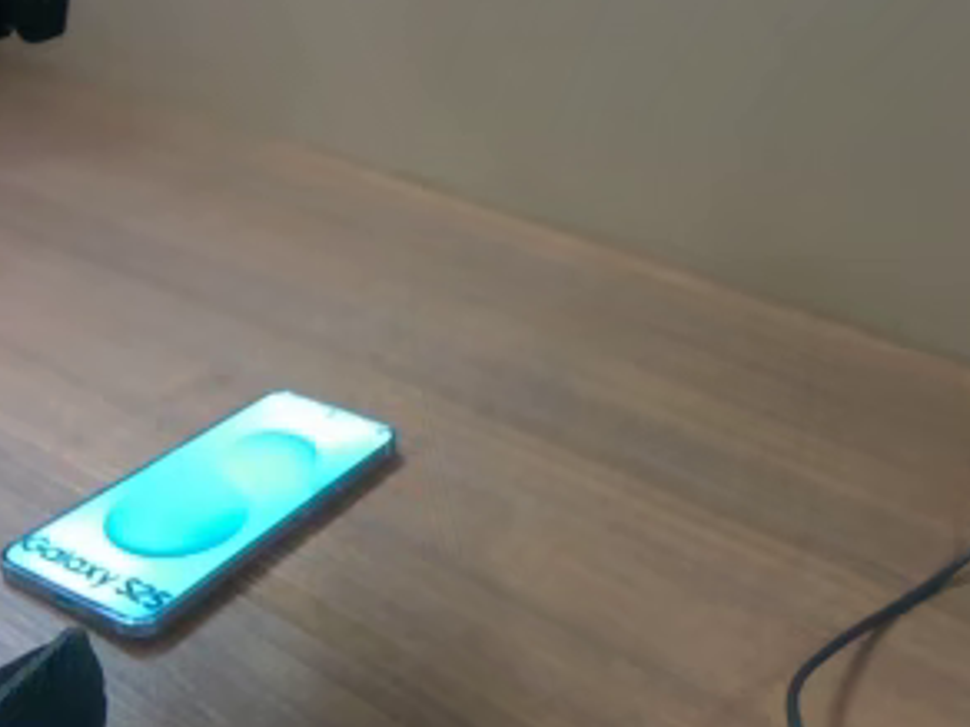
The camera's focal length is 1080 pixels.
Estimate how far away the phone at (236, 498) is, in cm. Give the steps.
True size ≈ 14.1 cm
Opposite edges: (57, 603), (370, 420)
Apparent size = √((370 - 57)² + (603 - 420)²) = 363 px
Distance = focal length · true size / apparent size = 1080 · 14.1 / 363 = 42.0 cm
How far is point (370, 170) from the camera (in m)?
0.784
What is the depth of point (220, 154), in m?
0.782
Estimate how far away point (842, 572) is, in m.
0.424
